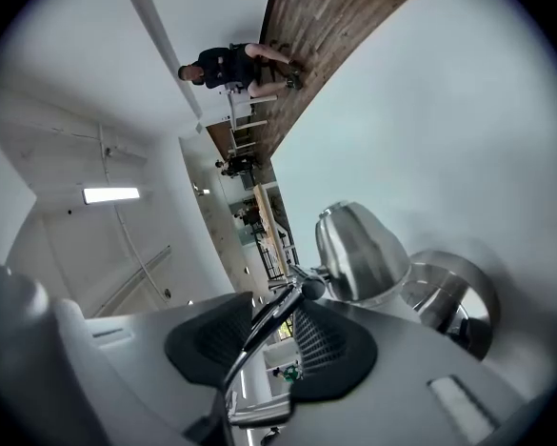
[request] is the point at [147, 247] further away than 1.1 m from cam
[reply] yes
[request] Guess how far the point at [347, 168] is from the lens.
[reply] Roughly 21.1 cm.
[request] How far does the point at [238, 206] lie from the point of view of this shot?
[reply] It's roughly 502.0 cm from the lens.
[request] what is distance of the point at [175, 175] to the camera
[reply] Somewhere near 304.6 cm.
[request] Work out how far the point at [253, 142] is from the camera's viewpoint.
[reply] I'd estimate 456.4 cm.
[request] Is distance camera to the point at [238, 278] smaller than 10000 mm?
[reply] yes
